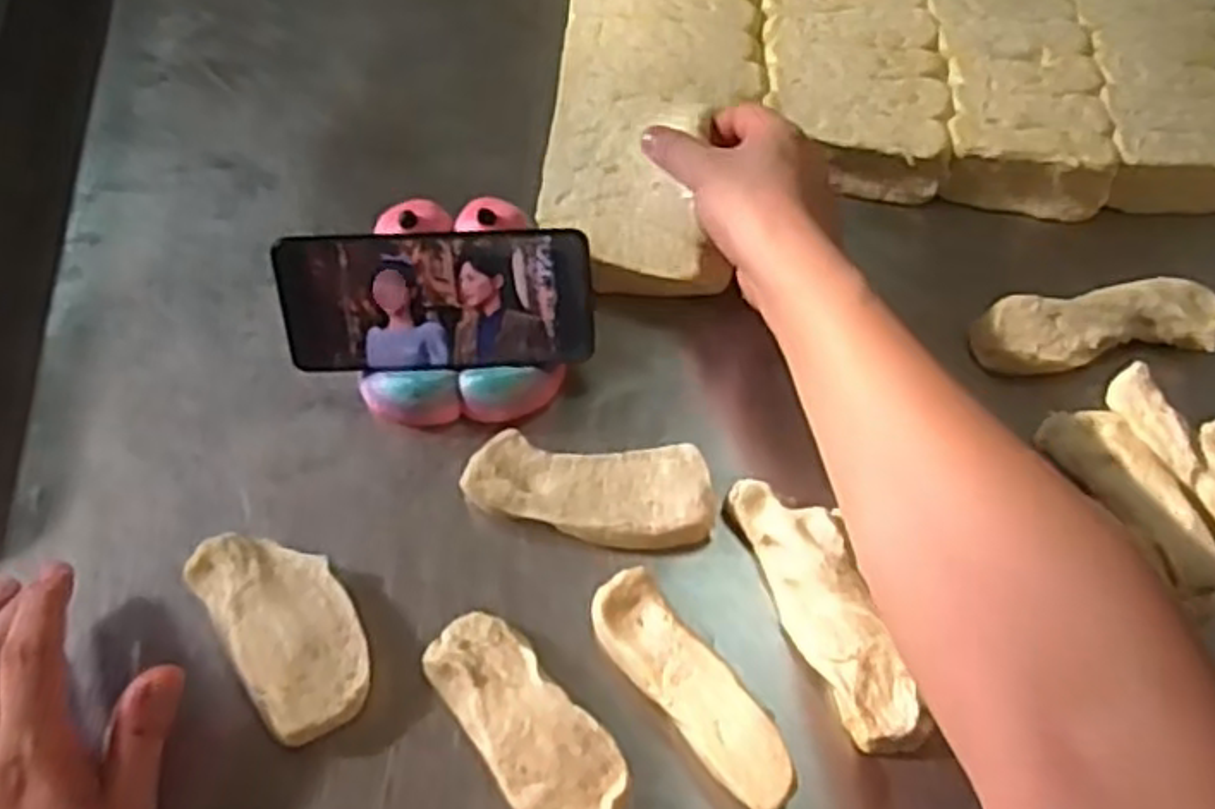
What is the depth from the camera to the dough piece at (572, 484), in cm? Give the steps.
Edges: (460, 481), (717, 502)
True span across the line of sight ≈ 13.4 cm
Apparent span = √((717 - 460)² + (502 - 481)²) = 258 px
Focal length ≈ 1020 px
Depth = focal length × true span / apparent span = 1020 × 13.4 / 258 = 53.0 cm
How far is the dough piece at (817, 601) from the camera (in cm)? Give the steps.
Edges: (765, 483), (895, 753)
True span across the line of sight ≈ 14.5 cm
Apparent span = √((895 - 765)² + (753 - 483)²) = 300 px
Depth = focal length × true span / apparent span = 1020 × 14.5 / 300 = 49.3 cm
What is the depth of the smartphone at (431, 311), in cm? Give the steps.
Edges: (280, 306), (594, 298)
True span across the line of sight ≈ 16.4 cm
Apparent span = √((594 - 280)² + (306 - 298)²) = 314 px
Depth = focal length × true span / apparent span = 1020 × 16.4 / 314 = 53.3 cm
